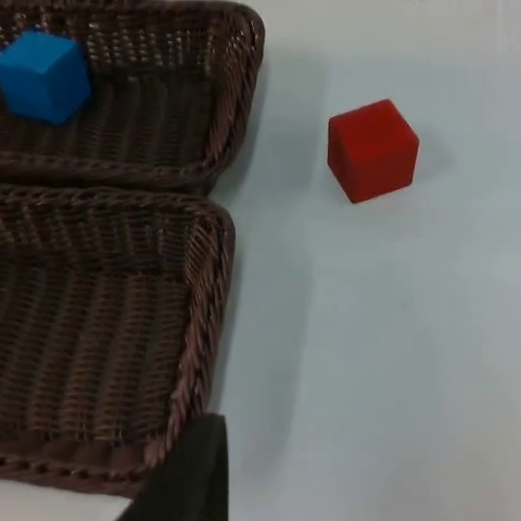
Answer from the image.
The blue cube near (42, 76) measures 6.9 cm across.
Measured across, the red cube near (372, 143) comes to 6.9 cm.
As far as I can tell, the blue cube near (42, 76) is 50.8 cm from the camera.
The red cube near (372, 143) lies at roughly 46.8 cm from the camera.
